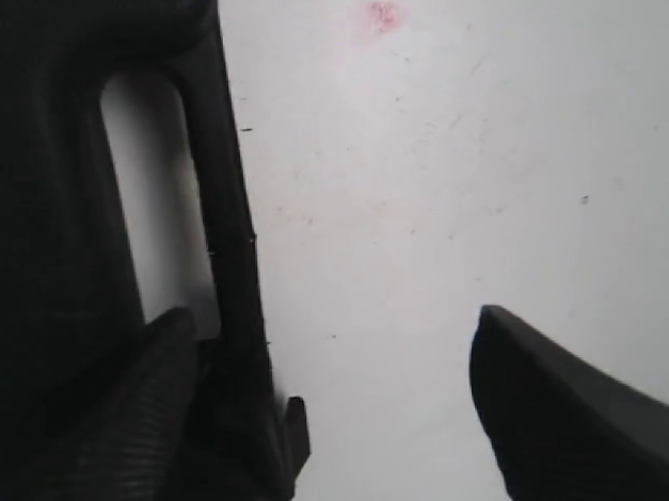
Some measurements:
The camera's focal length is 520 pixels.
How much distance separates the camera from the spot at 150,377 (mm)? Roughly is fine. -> 90 mm
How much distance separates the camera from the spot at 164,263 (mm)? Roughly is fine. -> 196 mm
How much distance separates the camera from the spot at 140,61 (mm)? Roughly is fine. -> 130 mm
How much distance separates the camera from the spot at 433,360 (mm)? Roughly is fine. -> 241 mm
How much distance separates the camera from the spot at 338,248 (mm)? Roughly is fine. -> 214 mm
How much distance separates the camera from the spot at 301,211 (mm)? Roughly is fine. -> 205 mm
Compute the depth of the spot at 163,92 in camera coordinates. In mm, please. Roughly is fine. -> 180 mm
